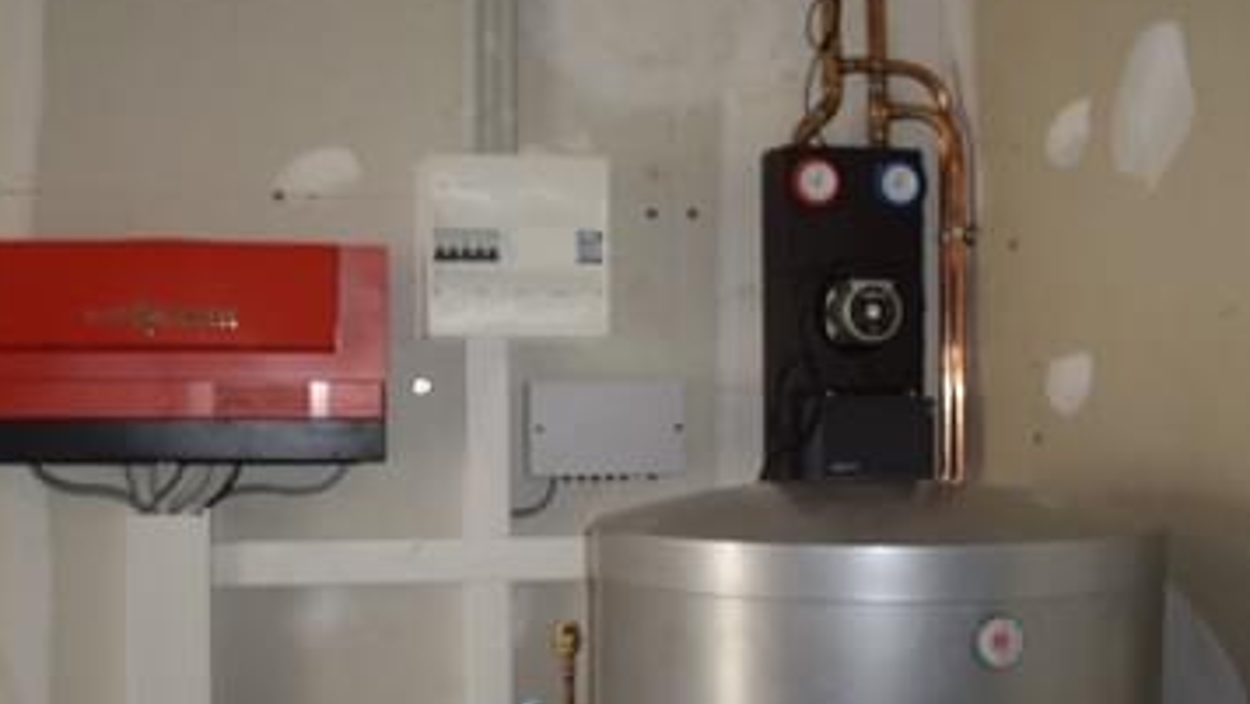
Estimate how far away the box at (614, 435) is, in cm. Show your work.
Opposite edges: (524, 429), (685, 429)
Real span ≈ 22.9 cm
Span in the image = 685 - 524 = 161 px
Focal length ≈ 1600 px
Distance from the camera = focal length * real span / span in the image = 1600 * 22.9 / 161 = 227.6 cm
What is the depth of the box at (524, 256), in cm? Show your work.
Opposite edges: (415, 243), (611, 243)
Real span ≈ 27.1 cm
Span in the image = 611 - 415 = 196 px
Distance from the camera = focal length * real span / span in the image = 1600 * 27.1 / 196 = 221.2 cm
